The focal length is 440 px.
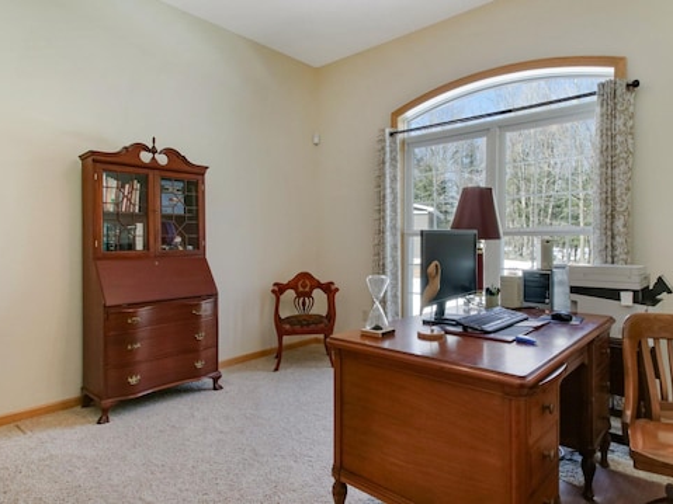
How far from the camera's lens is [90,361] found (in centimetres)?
319

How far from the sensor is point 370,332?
1.76m

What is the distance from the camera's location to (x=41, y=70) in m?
3.10

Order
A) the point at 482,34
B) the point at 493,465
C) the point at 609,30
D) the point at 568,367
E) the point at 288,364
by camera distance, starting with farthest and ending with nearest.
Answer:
the point at 288,364
the point at 482,34
the point at 609,30
the point at 568,367
the point at 493,465

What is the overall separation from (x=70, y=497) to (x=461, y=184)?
3395 millimetres

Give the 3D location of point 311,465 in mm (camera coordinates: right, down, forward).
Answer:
(-129, 1136, 2331)

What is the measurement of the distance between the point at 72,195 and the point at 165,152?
697mm

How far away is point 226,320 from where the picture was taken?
4182mm

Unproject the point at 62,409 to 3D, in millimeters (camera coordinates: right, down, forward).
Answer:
(-1898, 1098, 3193)

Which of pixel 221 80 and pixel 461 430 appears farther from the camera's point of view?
pixel 221 80

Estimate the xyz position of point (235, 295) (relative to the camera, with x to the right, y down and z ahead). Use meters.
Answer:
(-0.95, 0.42, 4.23)

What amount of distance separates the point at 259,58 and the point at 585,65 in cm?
294

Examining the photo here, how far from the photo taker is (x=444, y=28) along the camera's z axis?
378 centimetres

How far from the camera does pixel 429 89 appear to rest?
12.9ft

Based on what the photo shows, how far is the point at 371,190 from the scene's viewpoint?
4.40 meters

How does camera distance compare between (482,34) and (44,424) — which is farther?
(482,34)

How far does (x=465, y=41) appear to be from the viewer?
364cm

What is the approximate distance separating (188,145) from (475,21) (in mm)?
2650

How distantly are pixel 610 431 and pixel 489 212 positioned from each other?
1.44 metres

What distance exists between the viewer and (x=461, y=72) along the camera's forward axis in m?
3.68

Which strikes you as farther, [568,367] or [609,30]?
[609,30]

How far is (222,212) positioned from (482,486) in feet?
10.9

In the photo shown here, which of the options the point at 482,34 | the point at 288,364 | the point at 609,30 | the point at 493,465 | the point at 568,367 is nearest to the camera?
the point at 493,465
